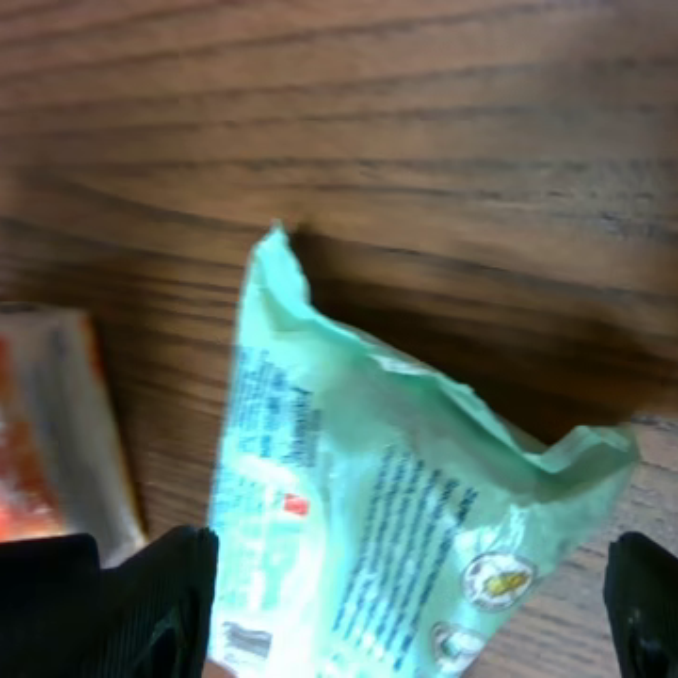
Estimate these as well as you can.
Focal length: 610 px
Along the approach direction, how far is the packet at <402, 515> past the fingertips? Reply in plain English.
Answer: Projected onto the approach axis, the distance from the fingertips to the packet at <402, 515> comes to 1.2 centimetres.
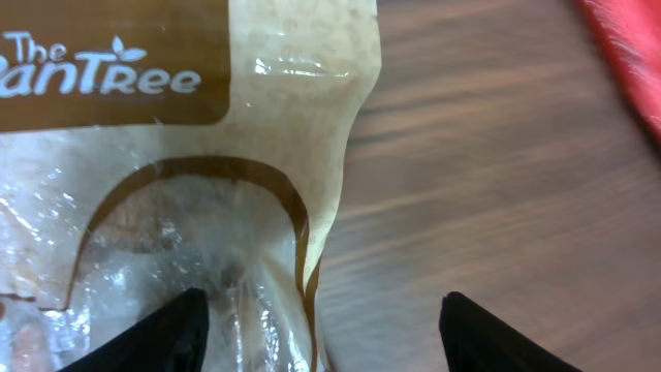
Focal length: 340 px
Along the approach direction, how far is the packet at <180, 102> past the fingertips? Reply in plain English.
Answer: Projected onto the approach axis, the distance from the fingertips to the packet at <180, 102> comes to 3.4 centimetres.
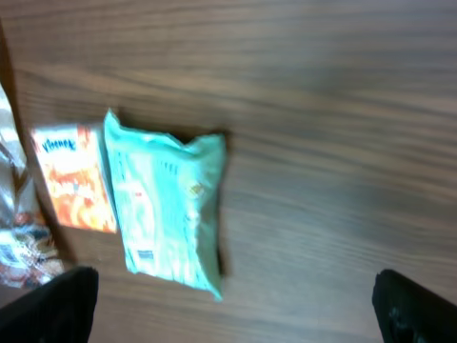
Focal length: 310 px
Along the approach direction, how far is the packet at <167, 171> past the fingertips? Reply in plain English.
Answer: Projected onto the approach axis, the distance from the fingertips to the packet at <167, 171> comes to 9.1 centimetres.
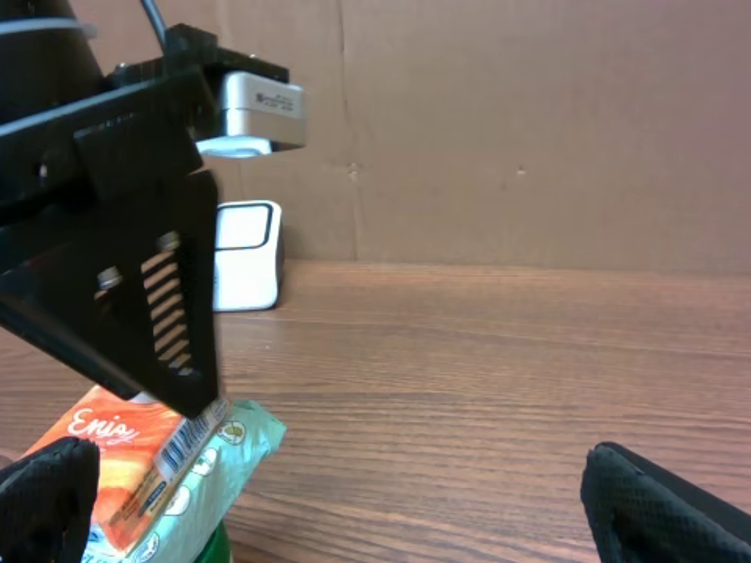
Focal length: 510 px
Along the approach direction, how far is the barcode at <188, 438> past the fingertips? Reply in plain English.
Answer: Projected onto the approach axis, the distance from the fingertips to the barcode at <188, 438> comes to 8.1 centimetres.
